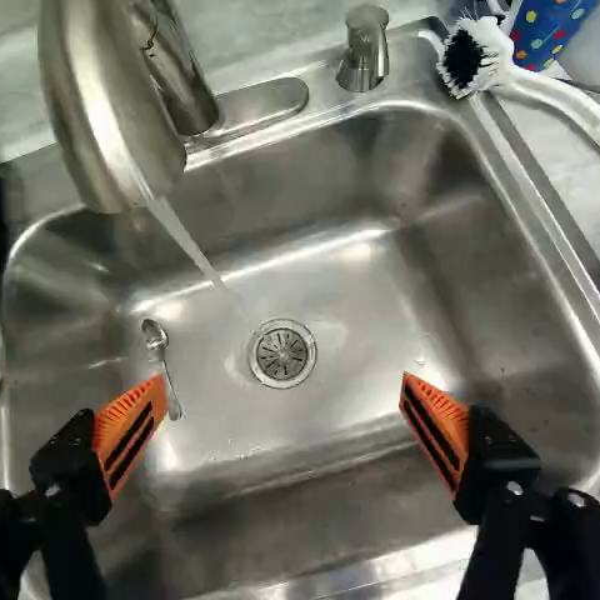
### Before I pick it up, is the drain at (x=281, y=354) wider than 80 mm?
yes

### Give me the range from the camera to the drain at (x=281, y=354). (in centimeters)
About 50.0 cm from the camera.

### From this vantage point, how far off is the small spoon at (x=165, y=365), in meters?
The small spoon at (x=165, y=365) sits about 0.504 m away.

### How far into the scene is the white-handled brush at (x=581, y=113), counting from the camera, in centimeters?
Estimated at 27.7 cm.

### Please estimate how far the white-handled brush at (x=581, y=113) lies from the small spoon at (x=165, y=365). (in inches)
~23.9 in

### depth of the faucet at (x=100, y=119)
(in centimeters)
Roughly 11.2 cm.

